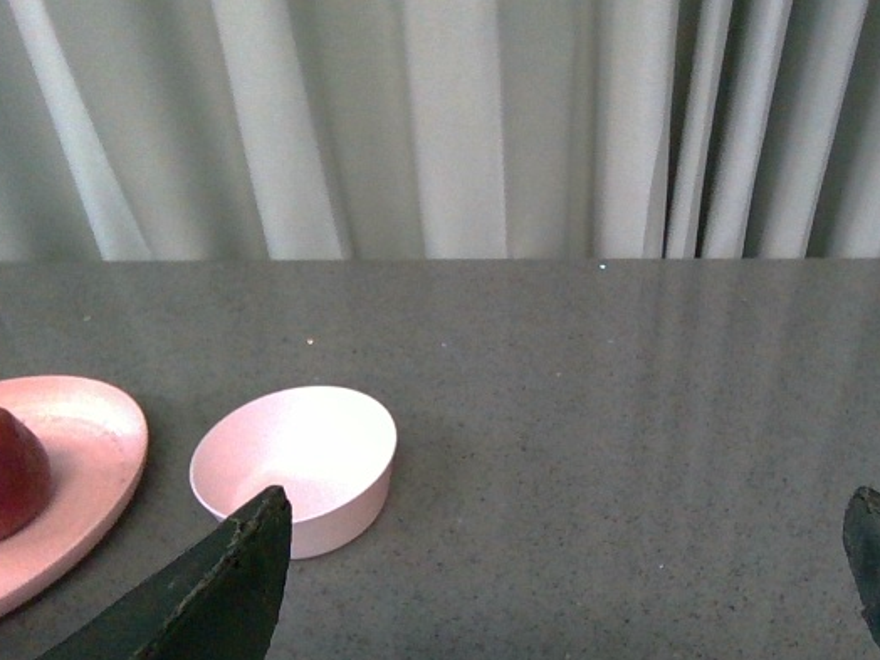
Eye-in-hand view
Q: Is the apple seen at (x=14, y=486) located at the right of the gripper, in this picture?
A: No
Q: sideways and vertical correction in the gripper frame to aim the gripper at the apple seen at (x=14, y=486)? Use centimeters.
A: Left: 29.7 centimeters and down: 18.7 centimeters
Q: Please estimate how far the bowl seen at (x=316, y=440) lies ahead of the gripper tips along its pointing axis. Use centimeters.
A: 28.6 centimeters
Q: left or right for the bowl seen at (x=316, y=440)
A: Left
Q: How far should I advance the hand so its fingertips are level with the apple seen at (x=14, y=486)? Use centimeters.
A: 21.7 centimeters
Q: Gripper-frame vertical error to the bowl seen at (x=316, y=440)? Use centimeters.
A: Down: 20.7 centimeters
